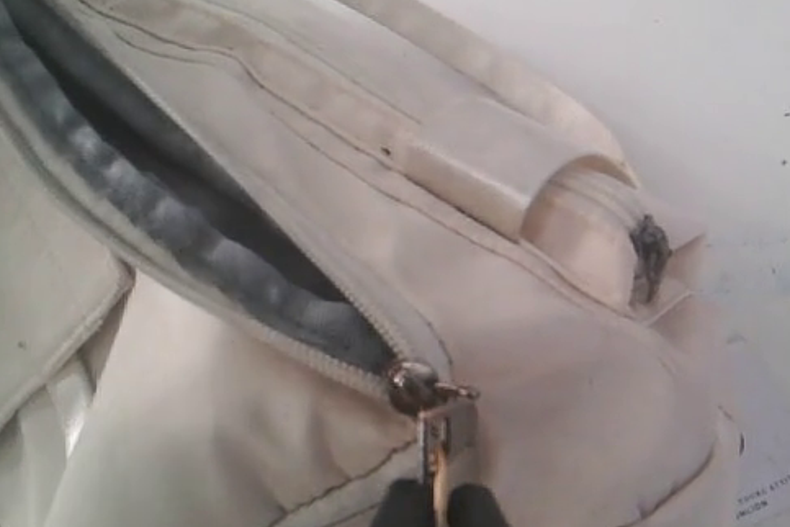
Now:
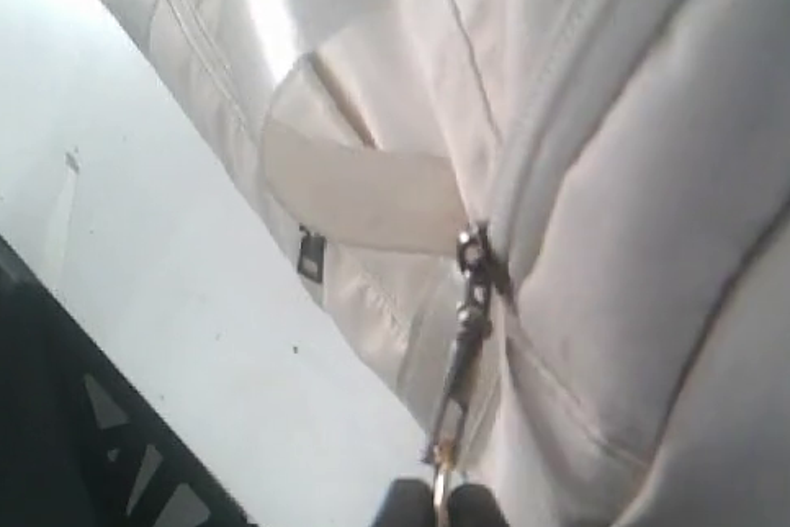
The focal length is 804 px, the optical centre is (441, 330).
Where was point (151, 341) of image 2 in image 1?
out of view
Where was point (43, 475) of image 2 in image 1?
out of view
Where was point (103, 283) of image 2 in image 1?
out of view
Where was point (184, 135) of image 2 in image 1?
out of view
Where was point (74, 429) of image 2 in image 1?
out of view
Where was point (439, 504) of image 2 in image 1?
on the gripper
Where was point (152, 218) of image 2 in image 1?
out of view
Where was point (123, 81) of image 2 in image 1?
out of view
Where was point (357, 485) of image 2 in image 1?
out of view
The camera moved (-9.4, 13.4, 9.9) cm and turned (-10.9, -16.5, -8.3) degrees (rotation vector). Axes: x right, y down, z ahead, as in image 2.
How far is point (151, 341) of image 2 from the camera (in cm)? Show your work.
In image 1: out of view, so can't triangulate
Estimated depth ~ 42.9 cm
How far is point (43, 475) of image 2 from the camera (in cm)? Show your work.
In image 1: out of view, so can't triangulate
Estimated depth ~ 46.1 cm
